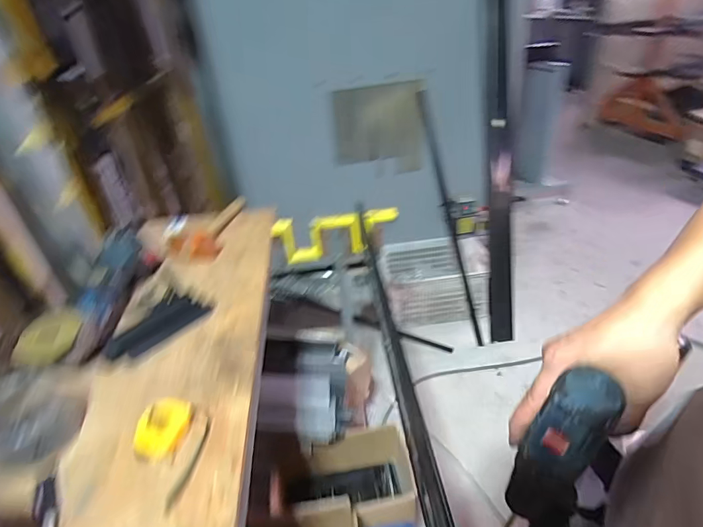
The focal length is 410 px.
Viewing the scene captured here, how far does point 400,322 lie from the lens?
6.661ft

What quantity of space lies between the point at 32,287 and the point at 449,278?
1.543 metres

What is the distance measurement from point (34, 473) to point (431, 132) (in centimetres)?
185.8

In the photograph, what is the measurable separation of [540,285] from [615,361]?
207.0cm

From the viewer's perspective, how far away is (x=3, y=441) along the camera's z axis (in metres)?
0.541

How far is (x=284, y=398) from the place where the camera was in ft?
3.606

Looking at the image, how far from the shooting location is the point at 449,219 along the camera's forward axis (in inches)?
83.15

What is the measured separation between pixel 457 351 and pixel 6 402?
5.322ft

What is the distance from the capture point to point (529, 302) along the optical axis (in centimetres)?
215.7

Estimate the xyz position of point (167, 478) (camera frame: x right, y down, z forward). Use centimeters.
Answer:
(-23.5, 27.4, 52.4)

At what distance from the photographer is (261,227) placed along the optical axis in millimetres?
1161

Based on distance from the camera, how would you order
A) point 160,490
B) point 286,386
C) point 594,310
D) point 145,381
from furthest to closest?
point 594,310 → point 286,386 → point 145,381 → point 160,490

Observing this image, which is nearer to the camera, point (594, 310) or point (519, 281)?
point (594, 310)

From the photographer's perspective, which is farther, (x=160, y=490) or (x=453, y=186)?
(x=453, y=186)

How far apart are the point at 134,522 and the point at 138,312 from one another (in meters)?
0.430

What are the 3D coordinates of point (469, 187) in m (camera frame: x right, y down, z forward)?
(0.597, -0.383, 2.078)

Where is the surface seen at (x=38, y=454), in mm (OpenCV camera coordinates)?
(-424, 258, 557)

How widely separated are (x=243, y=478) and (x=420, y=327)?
157.0 cm

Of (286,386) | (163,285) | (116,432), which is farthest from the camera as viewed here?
(286,386)

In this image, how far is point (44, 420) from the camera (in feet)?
1.934

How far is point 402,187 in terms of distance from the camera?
2.052 m

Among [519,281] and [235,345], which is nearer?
[235,345]

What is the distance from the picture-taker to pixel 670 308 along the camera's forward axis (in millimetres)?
328
